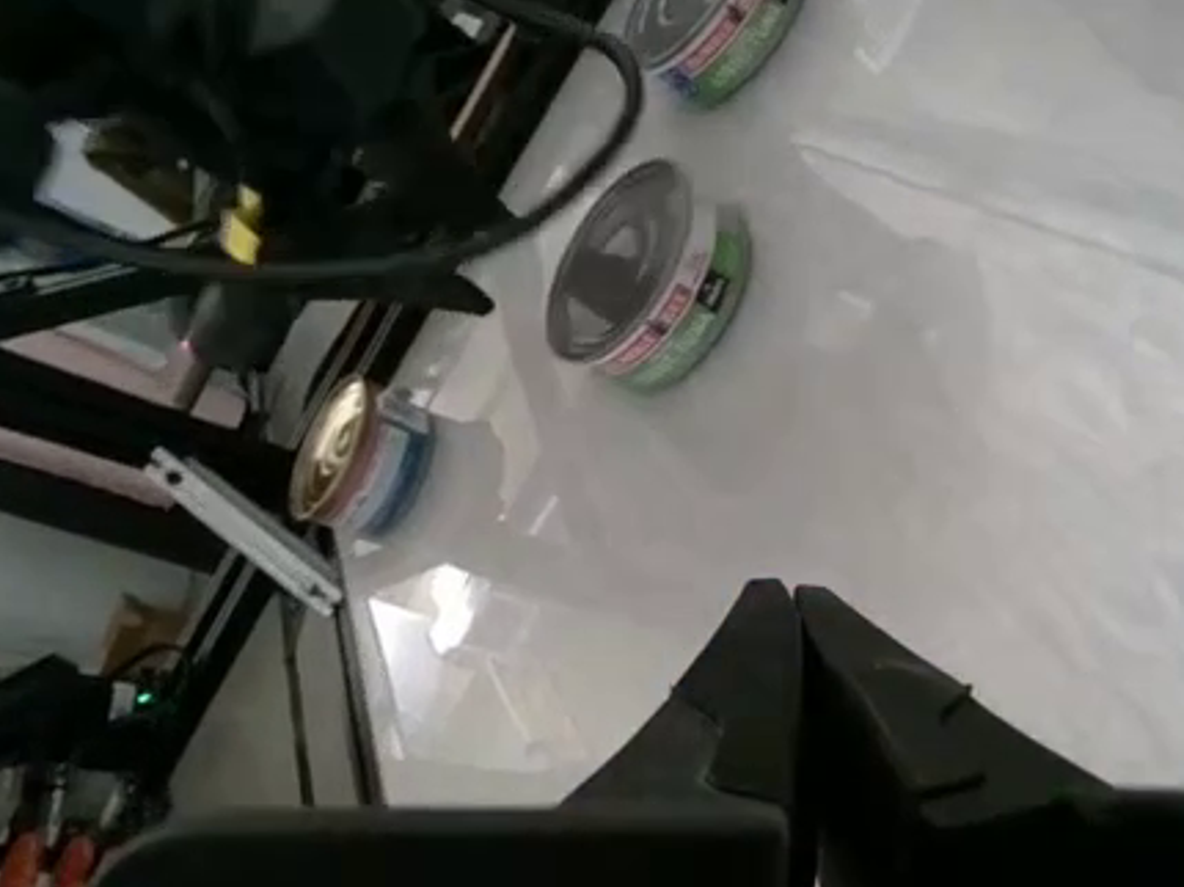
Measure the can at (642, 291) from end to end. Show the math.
Real size ~ 7.3 cm
Opposite edges: (594, 365), (704, 200)
Size in the image = sqrt((704 - 594)**2 + (365 - 200)**2) = 198 px
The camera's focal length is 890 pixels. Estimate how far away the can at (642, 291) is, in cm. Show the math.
Depth = focal length * real size / size in the image = 890 * 7.3 / 198 = 32.8 cm
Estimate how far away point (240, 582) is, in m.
0.63
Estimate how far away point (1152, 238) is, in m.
0.22
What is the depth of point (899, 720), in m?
0.07
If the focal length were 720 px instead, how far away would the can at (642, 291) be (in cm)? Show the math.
Depth = focal length * real size / size in the image = 720 * 7.3 / 198 = 26.5 cm
